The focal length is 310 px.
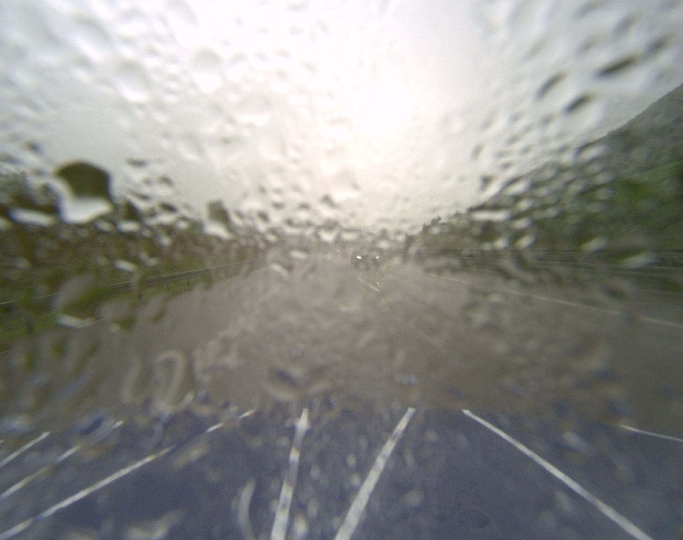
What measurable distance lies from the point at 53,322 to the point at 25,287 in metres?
2.89

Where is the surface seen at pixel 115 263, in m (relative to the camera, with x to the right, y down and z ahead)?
(-12.22, -0.35, 15.48)

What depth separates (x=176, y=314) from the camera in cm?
823

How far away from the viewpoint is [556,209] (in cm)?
5317

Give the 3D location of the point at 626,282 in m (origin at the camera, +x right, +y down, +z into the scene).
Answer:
(9.25, 0.36, 11.50)

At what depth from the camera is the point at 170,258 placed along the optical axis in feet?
71.4

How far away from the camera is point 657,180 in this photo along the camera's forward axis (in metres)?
85.9

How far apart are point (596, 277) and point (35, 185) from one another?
2710 cm

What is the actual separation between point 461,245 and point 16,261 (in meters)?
78.8

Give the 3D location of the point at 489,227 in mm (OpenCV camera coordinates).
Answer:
(30666, -9186, 69539)

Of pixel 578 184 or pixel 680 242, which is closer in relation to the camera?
pixel 680 242

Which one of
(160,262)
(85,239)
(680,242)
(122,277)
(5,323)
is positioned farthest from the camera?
(680,242)

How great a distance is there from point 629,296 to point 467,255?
52.1 ft

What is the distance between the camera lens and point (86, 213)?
1750cm

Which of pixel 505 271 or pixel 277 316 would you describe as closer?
pixel 277 316

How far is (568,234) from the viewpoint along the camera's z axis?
45373 millimetres

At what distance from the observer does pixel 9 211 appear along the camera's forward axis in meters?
12.7

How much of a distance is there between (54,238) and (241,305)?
12.4 metres

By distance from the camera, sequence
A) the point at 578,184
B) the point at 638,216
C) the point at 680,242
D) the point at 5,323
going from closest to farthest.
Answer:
the point at 5,323, the point at 680,242, the point at 638,216, the point at 578,184

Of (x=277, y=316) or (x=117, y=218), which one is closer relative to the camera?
(x=277, y=316)

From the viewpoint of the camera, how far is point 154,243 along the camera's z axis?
75.7 feet

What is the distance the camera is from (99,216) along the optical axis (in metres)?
19.5

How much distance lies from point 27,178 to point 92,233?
4065 millimetres
